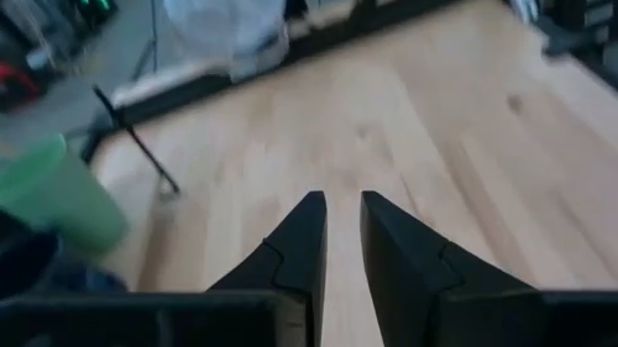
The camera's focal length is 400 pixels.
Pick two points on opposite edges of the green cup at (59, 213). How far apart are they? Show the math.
True span ≈ 12.3 cm
Opposite edges: (15, 158), (90, 252)
Span in the image = √((90 − 15)² + (252 − 158)²) = 120 px
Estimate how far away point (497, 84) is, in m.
0.47
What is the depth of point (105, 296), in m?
0.04
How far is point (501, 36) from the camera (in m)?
0.54
